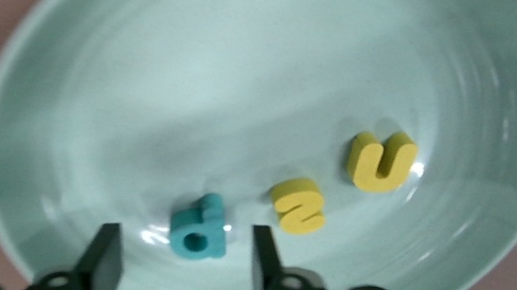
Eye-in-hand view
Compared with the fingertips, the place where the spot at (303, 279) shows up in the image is lower.
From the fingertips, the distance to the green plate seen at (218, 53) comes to 80 millimetres.
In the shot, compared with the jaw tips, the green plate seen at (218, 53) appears higher.
